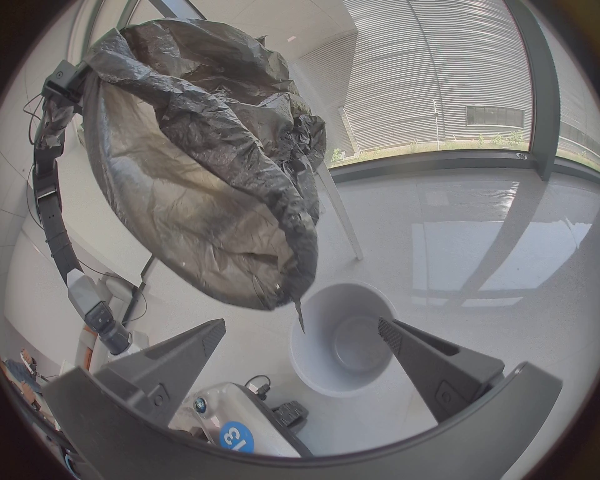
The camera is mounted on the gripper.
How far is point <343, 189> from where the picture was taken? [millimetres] 898 millimetres
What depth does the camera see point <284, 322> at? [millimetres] 597 millimetres
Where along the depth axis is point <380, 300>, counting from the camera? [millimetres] 265 millimetres
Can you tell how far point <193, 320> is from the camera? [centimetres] 87.9 centimetres
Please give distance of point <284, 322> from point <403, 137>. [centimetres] 103.6 centimetres
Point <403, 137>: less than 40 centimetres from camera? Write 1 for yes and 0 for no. 0
